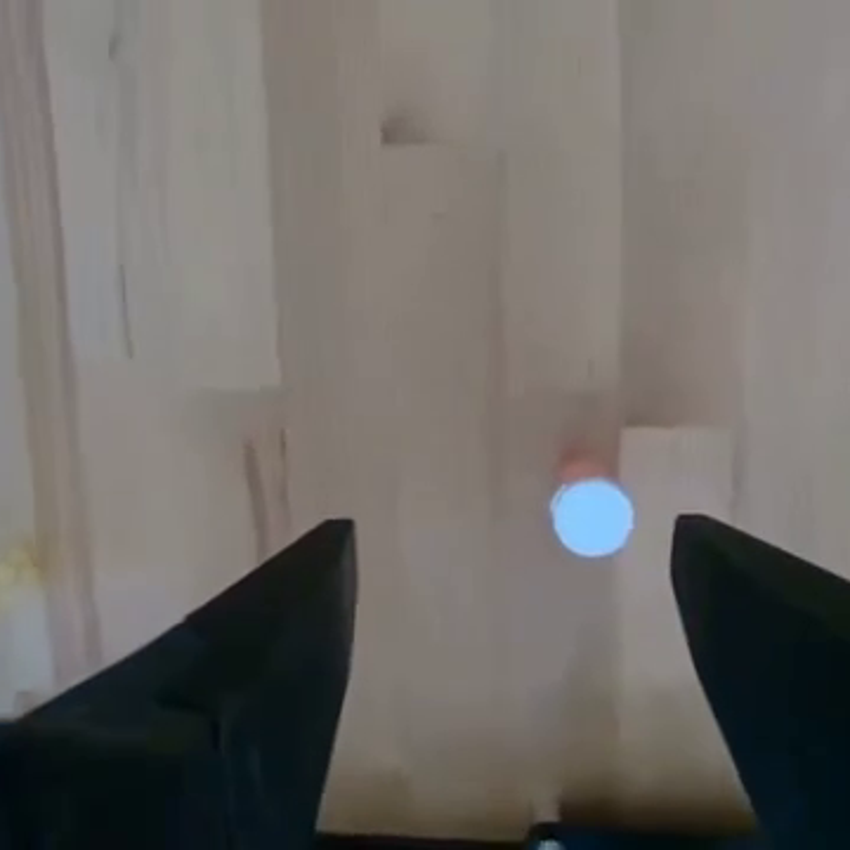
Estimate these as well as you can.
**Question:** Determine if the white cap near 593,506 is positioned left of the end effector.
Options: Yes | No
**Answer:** No

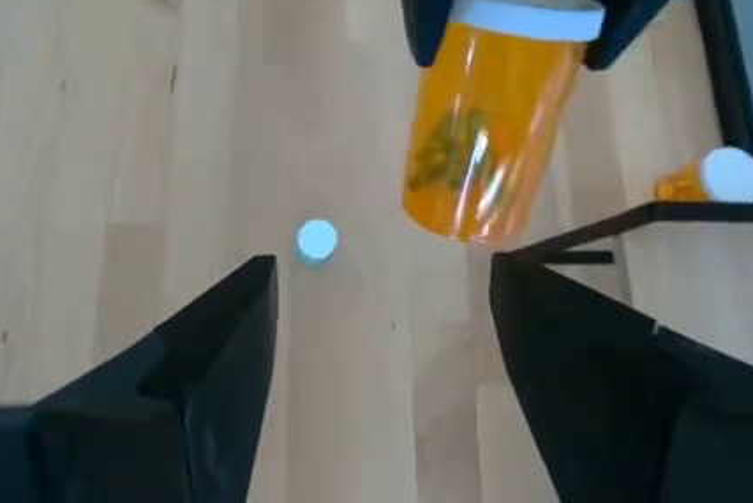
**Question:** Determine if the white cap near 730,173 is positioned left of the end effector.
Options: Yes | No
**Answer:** No

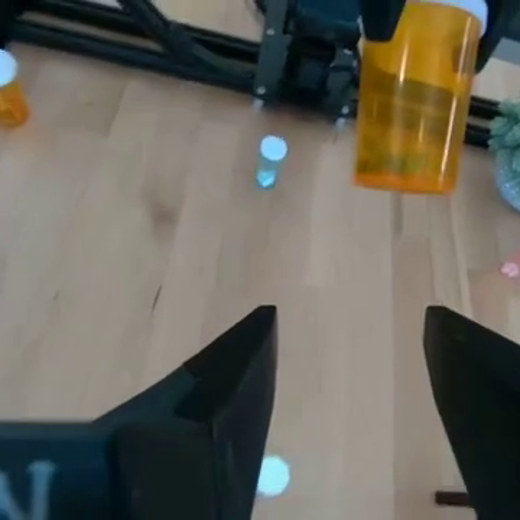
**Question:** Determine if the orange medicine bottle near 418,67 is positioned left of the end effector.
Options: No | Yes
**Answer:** No

